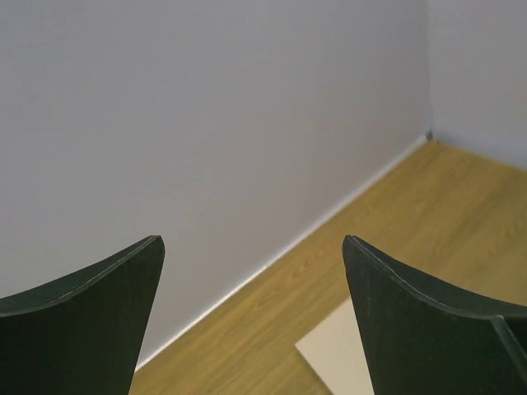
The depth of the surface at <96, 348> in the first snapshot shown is 4 inches.
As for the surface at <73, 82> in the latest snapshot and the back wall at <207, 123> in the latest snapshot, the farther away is the back wall at <207, 123> in the latest snapshot.
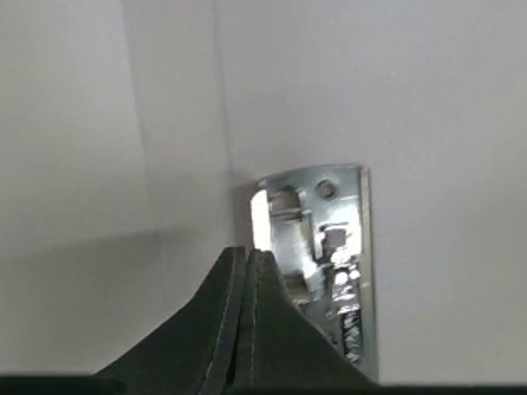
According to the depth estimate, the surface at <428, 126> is 7 inches from the camera.
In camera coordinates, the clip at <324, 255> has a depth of 7 inches.
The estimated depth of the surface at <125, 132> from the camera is 6 inches.
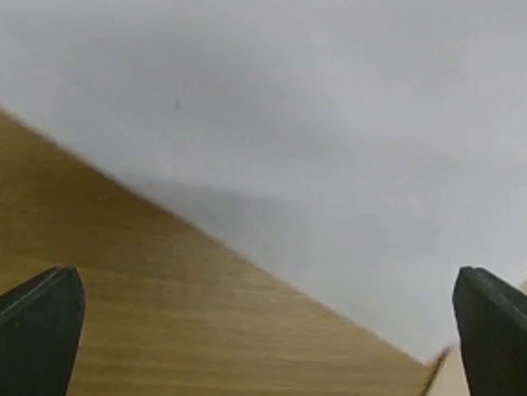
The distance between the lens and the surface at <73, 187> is 7 inches.
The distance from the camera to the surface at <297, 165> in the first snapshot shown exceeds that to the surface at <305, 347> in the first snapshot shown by 4 inches.
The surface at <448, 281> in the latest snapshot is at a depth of 9 inches.
